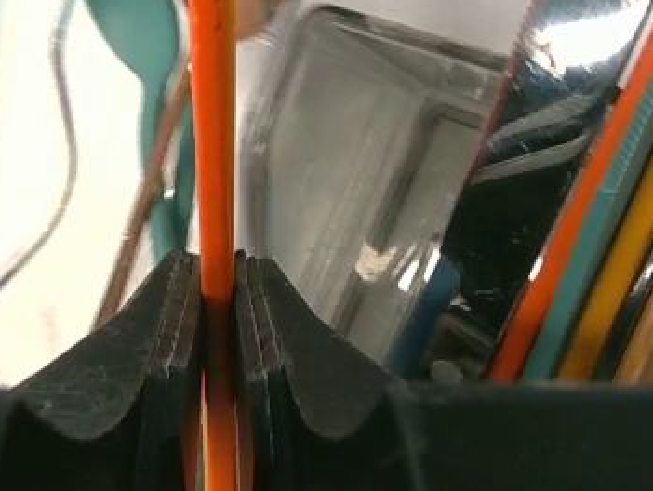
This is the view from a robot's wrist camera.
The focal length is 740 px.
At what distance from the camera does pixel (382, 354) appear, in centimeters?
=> ~20.6 centimeters.
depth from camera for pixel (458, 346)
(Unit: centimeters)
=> ~15.0 centimeters.
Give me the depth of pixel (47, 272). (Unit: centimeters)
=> ~27.9 centimeters.
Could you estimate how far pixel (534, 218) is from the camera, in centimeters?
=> ~13.2 centimeters.
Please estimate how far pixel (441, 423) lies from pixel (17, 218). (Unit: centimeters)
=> ~28.8 centimeters.
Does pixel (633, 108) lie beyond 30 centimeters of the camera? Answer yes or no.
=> No.
